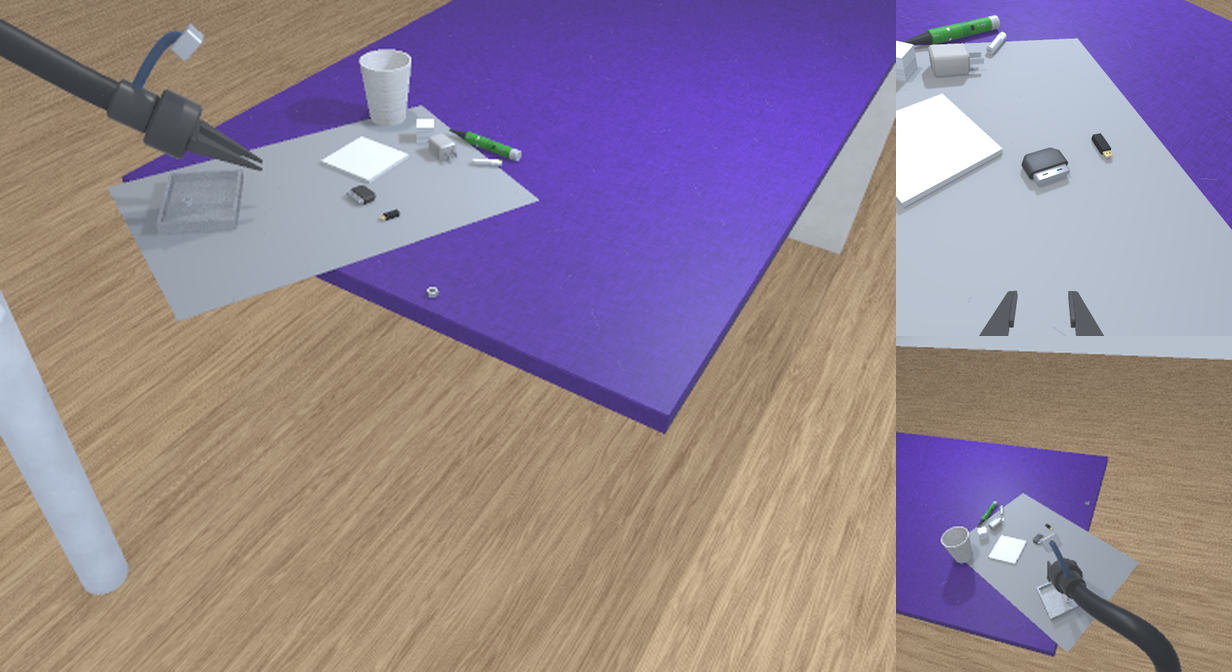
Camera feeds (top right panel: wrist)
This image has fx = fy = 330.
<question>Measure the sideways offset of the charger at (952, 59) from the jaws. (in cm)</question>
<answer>left 10.0 centimeters</answer>
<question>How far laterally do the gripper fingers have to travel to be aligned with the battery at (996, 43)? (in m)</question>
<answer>left 0.062 meters</answer>
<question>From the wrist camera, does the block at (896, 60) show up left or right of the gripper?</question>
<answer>left</answer>
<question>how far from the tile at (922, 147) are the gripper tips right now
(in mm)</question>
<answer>180 millimeters</answer>
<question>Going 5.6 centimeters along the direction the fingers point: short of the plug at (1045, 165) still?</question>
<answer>yes</answer>
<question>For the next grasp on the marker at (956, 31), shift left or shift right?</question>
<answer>left</answer>
